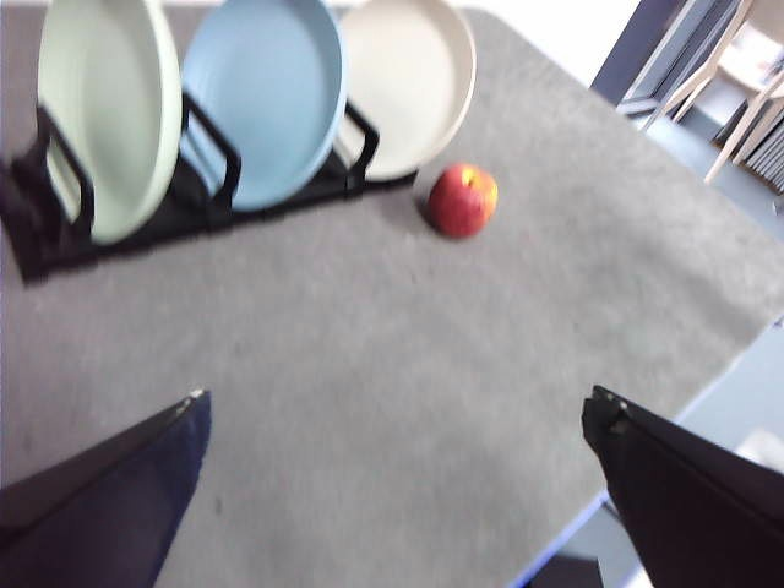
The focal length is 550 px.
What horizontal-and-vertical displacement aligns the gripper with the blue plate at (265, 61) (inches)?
4.7 inches to the left and 3.6 inches up to line up with the blue plate.
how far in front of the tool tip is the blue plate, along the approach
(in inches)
Around 16.4 inches forward.
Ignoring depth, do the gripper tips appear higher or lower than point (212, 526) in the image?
The gripper tips are higher in the image.
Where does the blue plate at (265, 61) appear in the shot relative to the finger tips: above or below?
The blue plate at (265, 61) appears above the finger tips in the shot.
